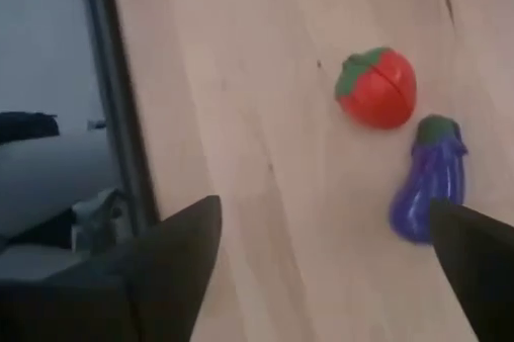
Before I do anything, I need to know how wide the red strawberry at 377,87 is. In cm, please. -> 4.4 centimetres
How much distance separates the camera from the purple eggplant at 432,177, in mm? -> 168 millimetres
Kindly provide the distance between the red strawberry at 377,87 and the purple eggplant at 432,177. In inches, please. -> 2.1 inches
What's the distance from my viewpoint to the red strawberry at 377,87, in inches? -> 6.6 inches
